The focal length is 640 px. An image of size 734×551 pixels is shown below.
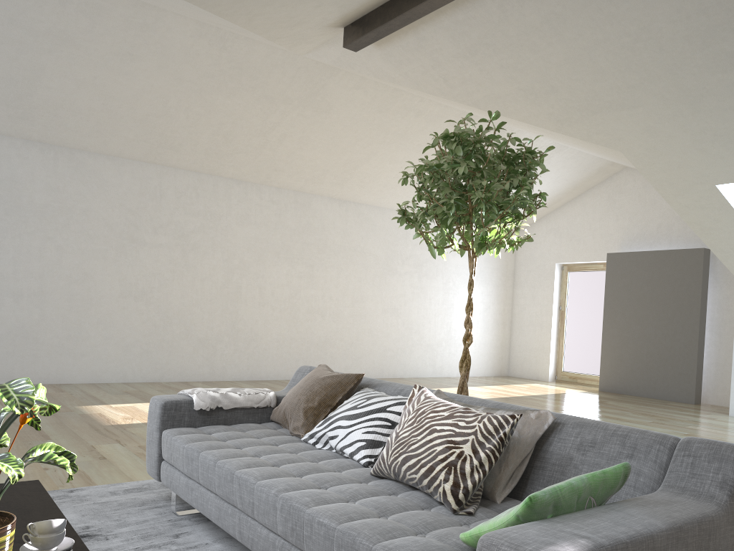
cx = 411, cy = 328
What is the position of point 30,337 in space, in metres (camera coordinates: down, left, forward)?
(0.11, 4.36, 7.29)

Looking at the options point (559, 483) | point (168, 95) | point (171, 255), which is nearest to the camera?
point (559, 483)

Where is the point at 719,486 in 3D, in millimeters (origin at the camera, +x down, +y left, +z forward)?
(426, -834, 1722)

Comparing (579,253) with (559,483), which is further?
(579,253)

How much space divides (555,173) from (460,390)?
782 cm

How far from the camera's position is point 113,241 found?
7796 mm

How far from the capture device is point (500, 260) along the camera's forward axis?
1205 centimetres

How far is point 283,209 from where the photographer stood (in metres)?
9.19

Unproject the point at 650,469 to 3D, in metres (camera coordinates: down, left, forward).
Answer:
(0.42, -0.72, 1.90)

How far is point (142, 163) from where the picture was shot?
7.96 m

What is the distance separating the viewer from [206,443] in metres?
2.72

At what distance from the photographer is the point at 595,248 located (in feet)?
35.7

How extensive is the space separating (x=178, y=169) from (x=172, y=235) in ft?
2.82

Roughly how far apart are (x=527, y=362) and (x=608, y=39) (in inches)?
299

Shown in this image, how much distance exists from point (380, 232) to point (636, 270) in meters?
4.06

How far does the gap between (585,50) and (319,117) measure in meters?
3.61

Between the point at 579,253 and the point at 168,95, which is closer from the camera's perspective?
the point at 168,95

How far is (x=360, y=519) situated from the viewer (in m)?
1.84

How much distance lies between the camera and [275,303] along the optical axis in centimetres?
919

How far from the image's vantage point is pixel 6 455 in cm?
139

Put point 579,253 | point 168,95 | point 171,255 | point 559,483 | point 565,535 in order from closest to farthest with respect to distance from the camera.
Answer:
point 565,535
point 559,483
point 168,95
point 171,255
point 579,253

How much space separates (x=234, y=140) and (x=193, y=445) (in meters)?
6.03

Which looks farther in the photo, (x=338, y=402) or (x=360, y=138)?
(x=360, y=138)
